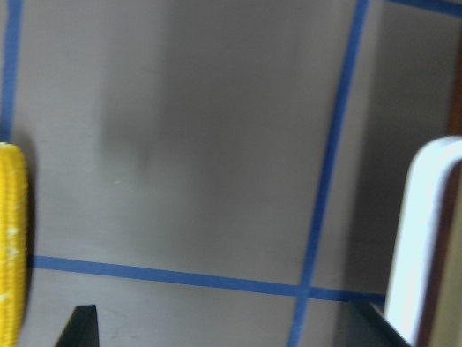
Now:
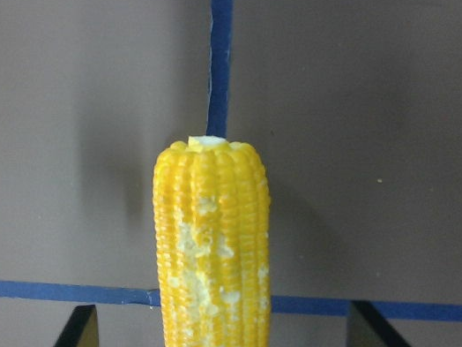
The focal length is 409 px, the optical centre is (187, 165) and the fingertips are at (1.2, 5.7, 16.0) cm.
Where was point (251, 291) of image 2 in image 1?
[1, 242]
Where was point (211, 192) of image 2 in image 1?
out of view
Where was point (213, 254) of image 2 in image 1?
out of view
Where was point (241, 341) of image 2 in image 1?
out of view
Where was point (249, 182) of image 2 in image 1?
[1, 169]
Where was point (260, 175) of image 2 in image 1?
[13, 166]
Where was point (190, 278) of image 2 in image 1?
out of view
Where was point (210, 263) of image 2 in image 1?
out of view
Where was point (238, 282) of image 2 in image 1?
out of view
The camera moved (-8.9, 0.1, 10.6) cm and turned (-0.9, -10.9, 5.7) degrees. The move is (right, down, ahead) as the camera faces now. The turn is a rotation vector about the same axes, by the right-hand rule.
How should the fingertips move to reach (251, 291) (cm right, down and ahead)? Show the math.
Same point in image 1: (1, 242)
Lens distortion: small
Without the rotation = (1, 242) rotated by (0.9, 10.9, -5.7) degrees = (96, 244)
Shift in x = 96 - 251 = -155 px
Pixels from centre = 96 - 187 = -91 px
Depth = (focal length · move right - pixels from centre · move ahead) / shift = (409 · (-8.9) - (-91) · 10.6) / (-155) = (-3640.1 - (-964.6)) / (-155) = -2675.5 / (-155) = 17.3 cm
Right of the camera = (x - centre x) · depth / focal length = (251 - 187) · 17.3 / 409 = 2.7 cm
Down from the camera = (y - centre y) · depth / focal length = (291 - 165) · 17.3 / 409 = 5.3 cm
Offset = (right, down, depth) - fingertips = (2.7, 5.3, 17.3) - (1.2, 5.7, 16.0) = (1.5, -0.4, 1.3) cm
Between the fingers? maybe
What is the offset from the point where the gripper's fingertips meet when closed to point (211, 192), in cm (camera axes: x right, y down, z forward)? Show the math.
Same point in image 1: out of view, so can't triangulate
Estimated depth ≈ 15.8 cm
Right of the camera = (x - centre x) · depth / focal length = (211 - 187) · 15.8 / 409 = 0.9 cm
Down from the camera = (y - centre y) · depth / focal length = (192 - 165) · 15.8 / 409 = 1.0 cm
Offset = (right, down, depth) - fingertips = (0.9, 1.0, 15.8) - (1.2, 5.7, 16.0) = (-0.3, -4.7, -0.2) cm
Between the fingers? no
